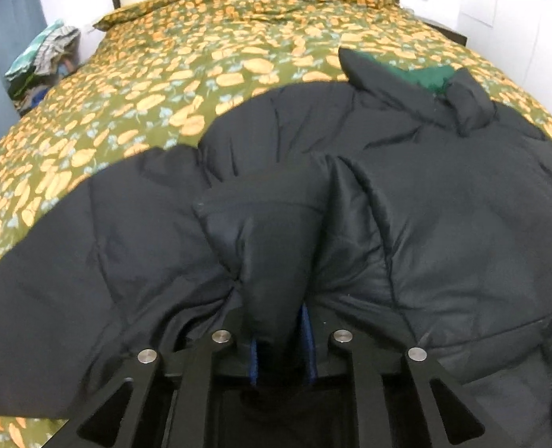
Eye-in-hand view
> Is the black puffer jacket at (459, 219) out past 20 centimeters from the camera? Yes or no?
No
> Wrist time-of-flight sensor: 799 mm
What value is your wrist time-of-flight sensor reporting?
The wrist time-of-flight sensor reports 799 mm.
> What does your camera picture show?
A dark jacket is spread out on green and yellow patterned bedding, with its fabric bunched up near the gripper's black fingers.
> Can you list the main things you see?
Dark jacket, patterned bedding, pile of fabric, gripper fingers
